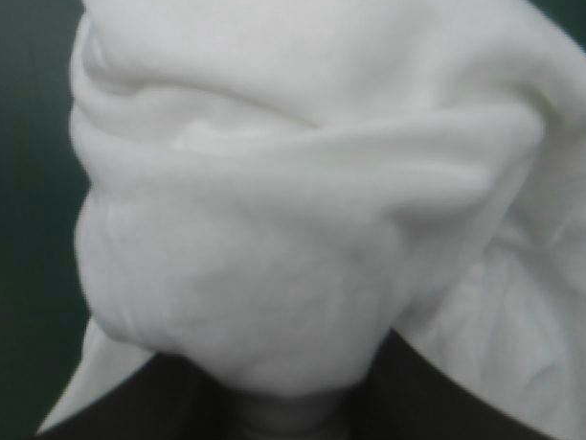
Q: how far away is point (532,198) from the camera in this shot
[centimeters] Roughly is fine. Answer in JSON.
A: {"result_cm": 12}
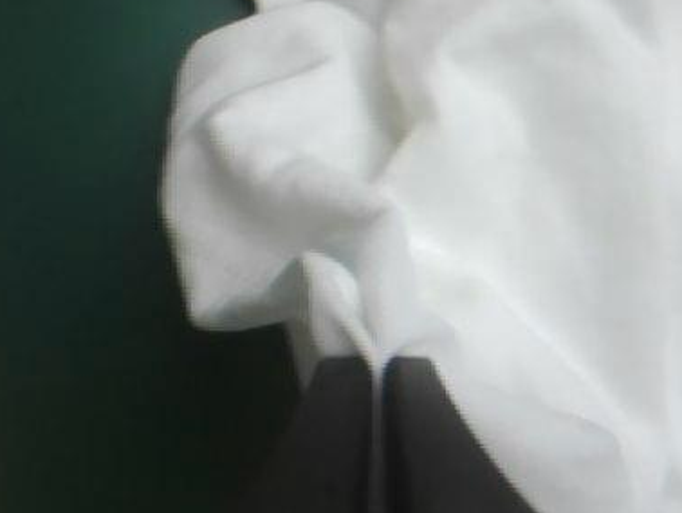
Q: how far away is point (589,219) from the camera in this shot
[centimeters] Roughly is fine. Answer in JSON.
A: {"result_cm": 21}
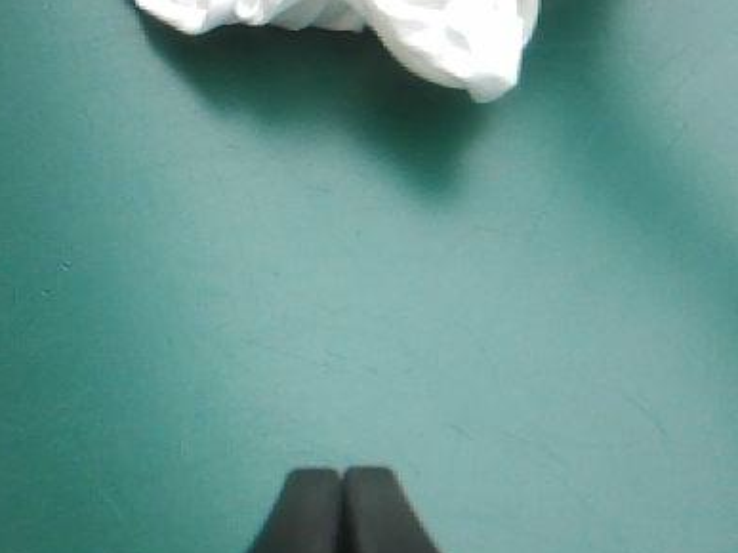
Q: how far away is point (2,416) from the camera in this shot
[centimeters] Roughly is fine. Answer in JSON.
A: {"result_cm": 37}
